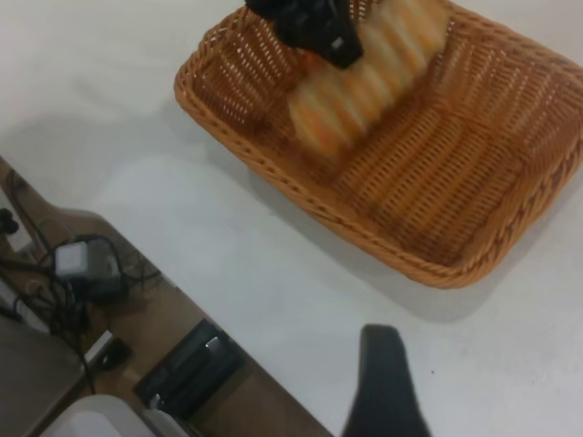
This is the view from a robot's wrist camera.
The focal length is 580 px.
Compute the depth of the spot at pixel (284, 305) in camera coordinates. [cm]
46.7
In terms of depth, which comes first from the camera: the black box or the spot at pixel (542, 247)?
spot at pixel (542, 247)
Estimate how far from the lens the spot at pixel (346, 388) is. [cm]
43.3
